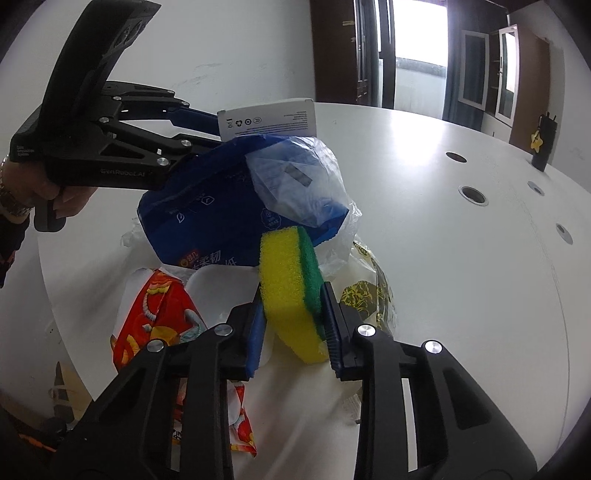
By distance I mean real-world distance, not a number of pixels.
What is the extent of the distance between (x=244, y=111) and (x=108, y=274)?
0.28m

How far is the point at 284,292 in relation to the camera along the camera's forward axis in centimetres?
10.6

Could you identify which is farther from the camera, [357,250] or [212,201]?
[357,250]

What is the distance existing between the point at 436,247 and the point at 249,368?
0.25 metres

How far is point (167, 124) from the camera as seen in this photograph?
0.82 m

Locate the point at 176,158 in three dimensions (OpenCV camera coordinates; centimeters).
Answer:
(-7.7, -4.9, 12.7)

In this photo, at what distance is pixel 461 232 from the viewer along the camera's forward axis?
0.812 ft

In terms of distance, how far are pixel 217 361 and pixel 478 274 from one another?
0.890 ft

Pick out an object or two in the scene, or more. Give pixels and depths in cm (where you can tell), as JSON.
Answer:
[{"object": "clear plastic bag", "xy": [295, 184]}, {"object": "red snack wrapper", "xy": [159, 317], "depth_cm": 11.3}, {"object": "gold-patterned wrapper", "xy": [365, 295], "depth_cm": 14.9}, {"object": "carton", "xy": [269, 118], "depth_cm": 14.5}]

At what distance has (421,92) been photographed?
231.8cm

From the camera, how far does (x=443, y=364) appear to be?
0.179 ft

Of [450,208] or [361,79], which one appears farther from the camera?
[361,79]

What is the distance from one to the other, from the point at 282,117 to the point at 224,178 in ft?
0.20

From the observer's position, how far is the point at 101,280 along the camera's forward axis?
0.23m

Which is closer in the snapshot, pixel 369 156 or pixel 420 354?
pixel 420 354

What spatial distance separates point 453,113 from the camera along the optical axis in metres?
2.05

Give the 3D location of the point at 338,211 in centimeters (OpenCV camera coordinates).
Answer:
(2.7, -1.5, 14.2)

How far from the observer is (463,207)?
0.29 metres
